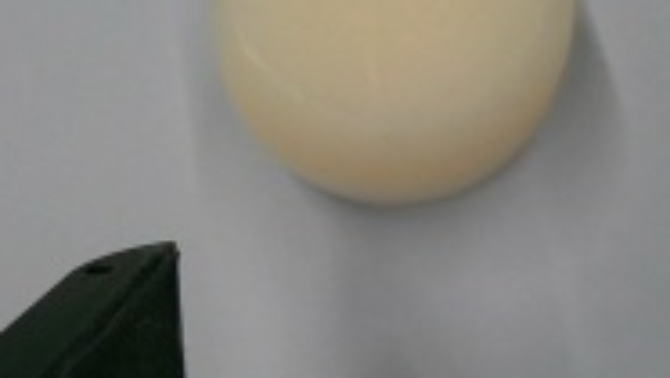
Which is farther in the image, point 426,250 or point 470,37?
point 426,250

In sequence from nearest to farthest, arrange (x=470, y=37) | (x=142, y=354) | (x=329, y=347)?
(x=142, y=354), (x=470, y=37), (x=329, y=347)

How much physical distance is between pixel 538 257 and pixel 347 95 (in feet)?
0.175

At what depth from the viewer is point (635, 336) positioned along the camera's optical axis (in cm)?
14.4

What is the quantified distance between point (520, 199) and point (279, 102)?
0.055 m

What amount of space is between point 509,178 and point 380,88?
0.044 m

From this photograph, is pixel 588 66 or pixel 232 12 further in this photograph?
pixel 588 66

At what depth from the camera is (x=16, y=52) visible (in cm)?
18.1

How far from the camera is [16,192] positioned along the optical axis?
17.0 centimetres

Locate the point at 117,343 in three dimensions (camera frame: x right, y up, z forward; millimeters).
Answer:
(-18, -13, 68)

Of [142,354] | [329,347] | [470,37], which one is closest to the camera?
[142,354]

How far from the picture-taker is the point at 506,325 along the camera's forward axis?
14.8 cm

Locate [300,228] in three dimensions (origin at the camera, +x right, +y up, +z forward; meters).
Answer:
(-0.006, -0.008, 0.160)

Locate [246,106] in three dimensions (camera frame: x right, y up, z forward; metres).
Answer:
(-0.014, 0.014, 0.135)

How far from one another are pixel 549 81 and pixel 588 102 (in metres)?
0.035

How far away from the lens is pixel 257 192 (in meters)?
0.163

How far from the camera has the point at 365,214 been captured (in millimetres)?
159

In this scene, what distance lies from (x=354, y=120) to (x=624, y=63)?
7.1 cm

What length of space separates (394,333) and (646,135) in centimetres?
6.6

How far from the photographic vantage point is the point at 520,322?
0.148 metres

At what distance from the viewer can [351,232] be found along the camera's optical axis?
0.158m

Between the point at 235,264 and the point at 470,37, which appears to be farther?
the point at 235,264

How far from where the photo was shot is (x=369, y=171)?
129 mm
